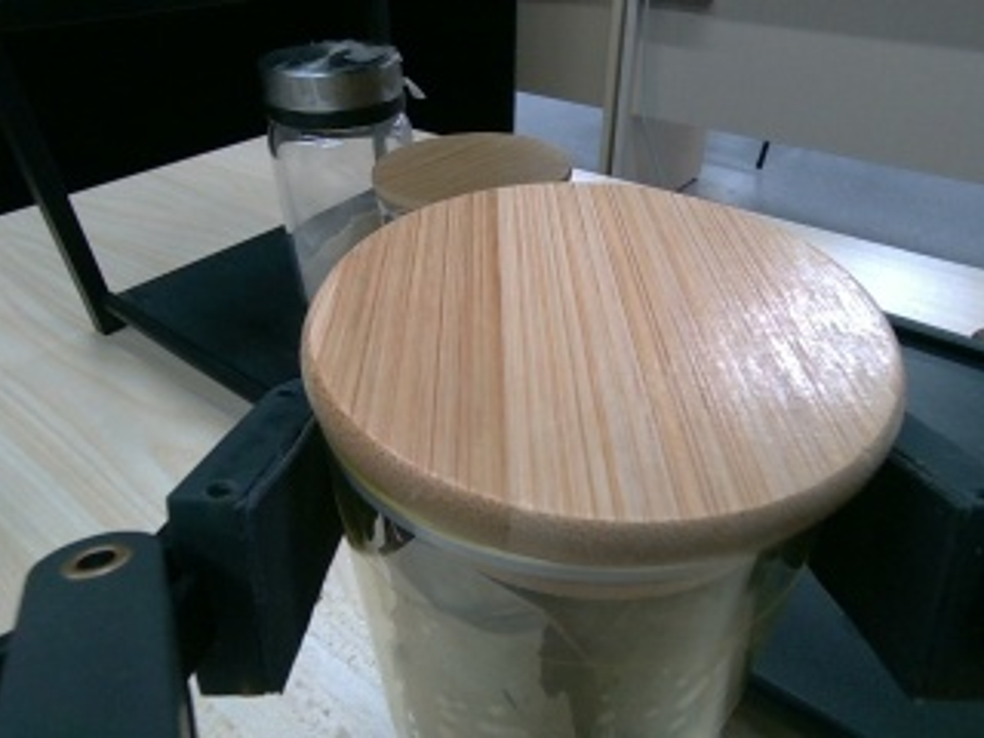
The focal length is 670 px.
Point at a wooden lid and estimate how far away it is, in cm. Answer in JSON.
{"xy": [607, 367], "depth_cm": 7.1}
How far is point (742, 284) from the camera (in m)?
0.08
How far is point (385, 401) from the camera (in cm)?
6.6
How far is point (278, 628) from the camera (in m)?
0.07
